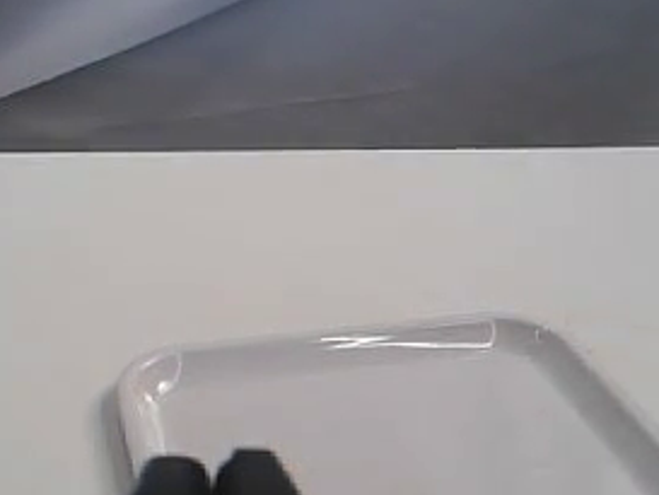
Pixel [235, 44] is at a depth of 115 cm.
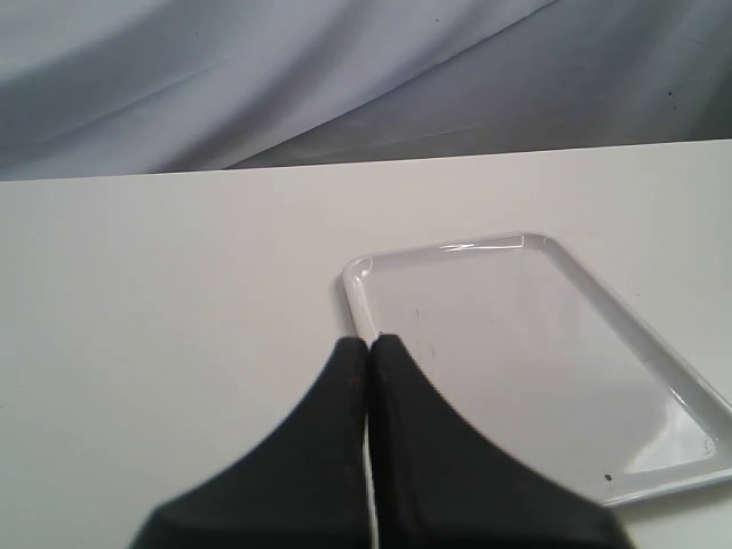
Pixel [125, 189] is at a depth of 63 cm.
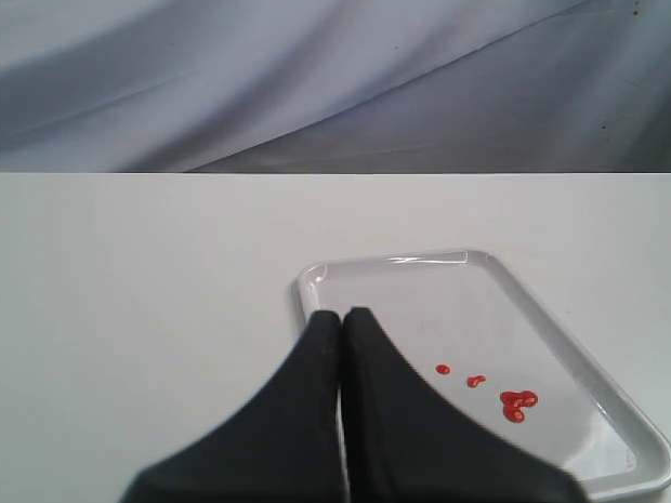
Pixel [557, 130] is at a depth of 121 cm.
